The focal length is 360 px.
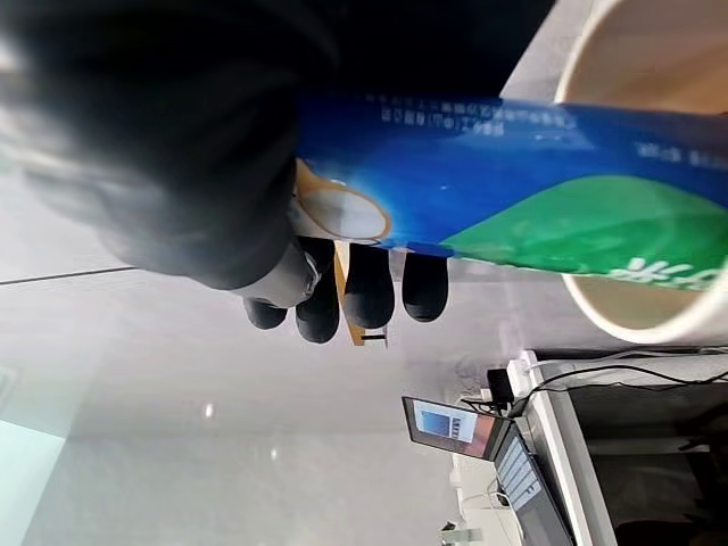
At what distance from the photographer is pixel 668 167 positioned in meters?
0.078

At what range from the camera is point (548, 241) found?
0.090 m

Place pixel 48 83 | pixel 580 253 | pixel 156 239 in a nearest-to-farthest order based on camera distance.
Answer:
pixel 48 83, pixel 156 239, pixel 580 253

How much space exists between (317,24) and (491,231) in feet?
0.195

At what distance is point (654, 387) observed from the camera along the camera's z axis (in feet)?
2.483

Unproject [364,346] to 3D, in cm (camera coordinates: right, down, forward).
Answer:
(4.7, 13.1, 84.1)

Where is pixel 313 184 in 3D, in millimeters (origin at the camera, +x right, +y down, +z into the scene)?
(-8, -27, 90)

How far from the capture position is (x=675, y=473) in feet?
3.868

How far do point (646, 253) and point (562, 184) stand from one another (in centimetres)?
2.7

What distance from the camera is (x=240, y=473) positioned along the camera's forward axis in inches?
51.10

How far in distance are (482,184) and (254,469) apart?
143.4 centimetres

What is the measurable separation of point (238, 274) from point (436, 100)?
62 millimetres

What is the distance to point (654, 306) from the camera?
119 mm

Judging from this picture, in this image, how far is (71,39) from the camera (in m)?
0.042

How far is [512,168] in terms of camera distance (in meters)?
0.083

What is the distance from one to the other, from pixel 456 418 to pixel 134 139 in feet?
3.064

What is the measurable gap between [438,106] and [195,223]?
62 millimetres

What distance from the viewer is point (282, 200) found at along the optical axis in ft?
0.265

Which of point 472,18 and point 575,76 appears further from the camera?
point 575,76

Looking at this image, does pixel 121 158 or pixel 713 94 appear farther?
pixel 713 94

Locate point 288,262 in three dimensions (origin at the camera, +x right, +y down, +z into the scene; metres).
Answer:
(-0.014, -0.007, 0.092)

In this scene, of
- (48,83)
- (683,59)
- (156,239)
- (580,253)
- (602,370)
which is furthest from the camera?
(602,370)

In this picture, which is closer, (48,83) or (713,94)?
(48,83)
